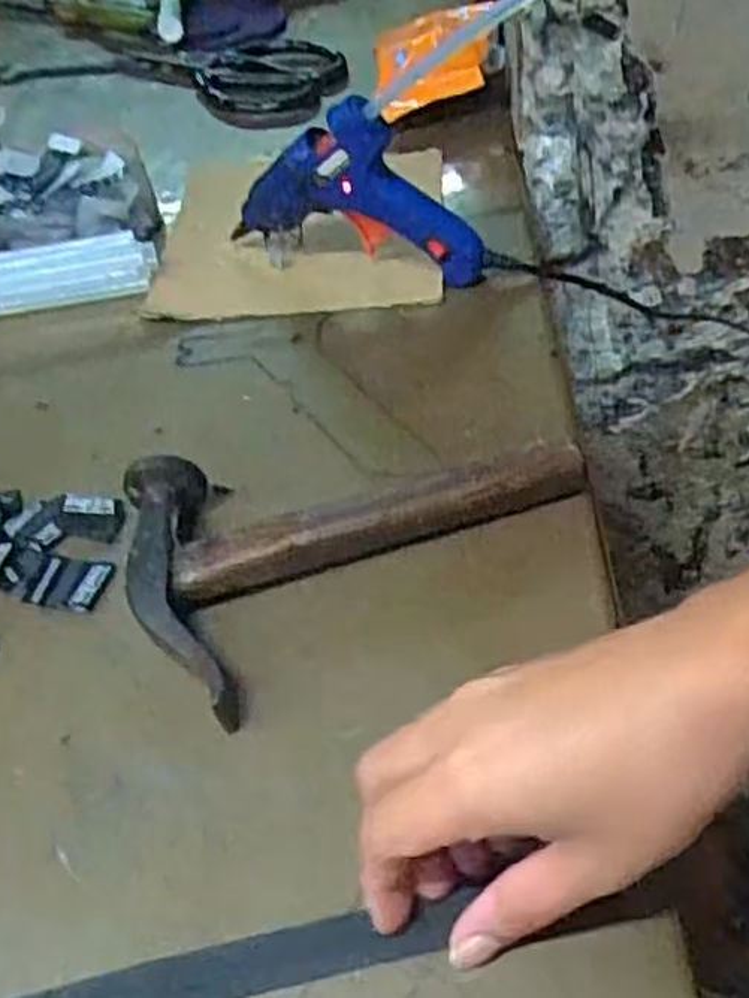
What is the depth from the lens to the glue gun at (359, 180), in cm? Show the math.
Edges: (245, 197), (487, 251)
Real span across the view ≈ 12.8 cm
Span in the image = √((487 − 245)² + (251 − 197)²) = 248 px
Focal length ≈ 970 px
Depth = focal length × real span ÷ span in the image = 970 × 12.8 ÷ 248 = 50.1 cm
